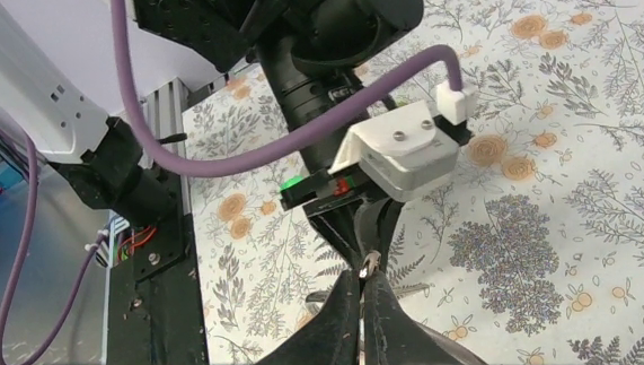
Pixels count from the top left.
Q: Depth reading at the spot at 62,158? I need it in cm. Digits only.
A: 52.5
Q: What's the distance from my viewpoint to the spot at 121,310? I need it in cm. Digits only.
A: 57.3
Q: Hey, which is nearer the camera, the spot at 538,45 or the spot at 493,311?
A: spot at 493,311
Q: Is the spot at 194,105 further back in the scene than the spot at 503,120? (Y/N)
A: Y
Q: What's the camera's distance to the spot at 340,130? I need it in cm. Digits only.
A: 31.4
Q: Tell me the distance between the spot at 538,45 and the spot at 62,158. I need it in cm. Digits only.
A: 51.8
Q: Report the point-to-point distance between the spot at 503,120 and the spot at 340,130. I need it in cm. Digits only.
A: 24.5
